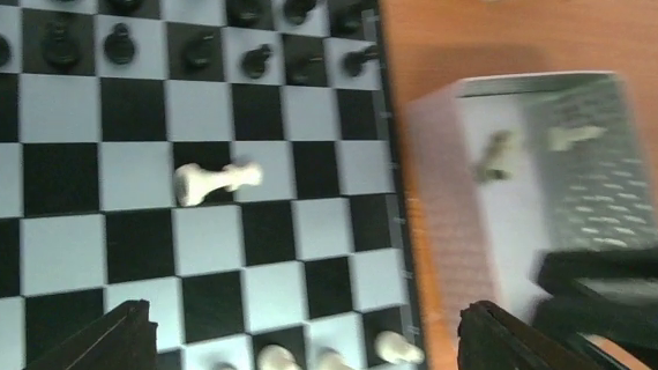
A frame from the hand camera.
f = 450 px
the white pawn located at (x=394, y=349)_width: 1.5 centimeters.
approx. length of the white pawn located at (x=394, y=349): 2.6 centimeters.
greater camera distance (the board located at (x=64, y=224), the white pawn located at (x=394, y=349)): The white pawn.
